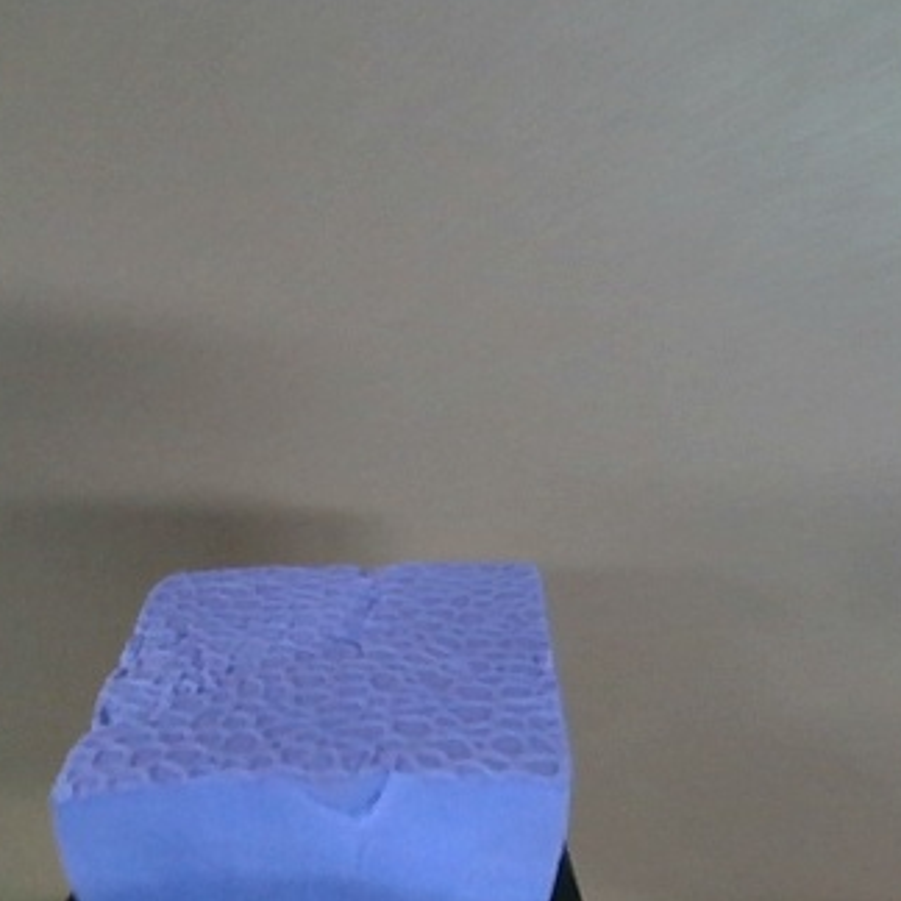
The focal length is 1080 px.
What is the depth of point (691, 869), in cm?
26.7
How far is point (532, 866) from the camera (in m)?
0.121
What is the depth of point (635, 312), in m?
0.237
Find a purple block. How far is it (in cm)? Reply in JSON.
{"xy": [312, 793], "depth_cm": 11.7}
